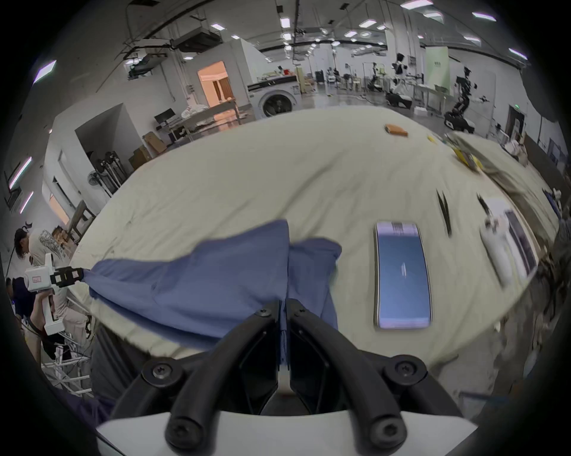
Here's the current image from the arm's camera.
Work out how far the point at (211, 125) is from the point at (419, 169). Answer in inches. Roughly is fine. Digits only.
255

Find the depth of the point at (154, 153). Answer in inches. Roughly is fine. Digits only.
161

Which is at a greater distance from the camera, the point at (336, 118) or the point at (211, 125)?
point at (211, 125)

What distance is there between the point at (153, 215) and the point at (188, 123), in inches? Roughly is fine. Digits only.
81

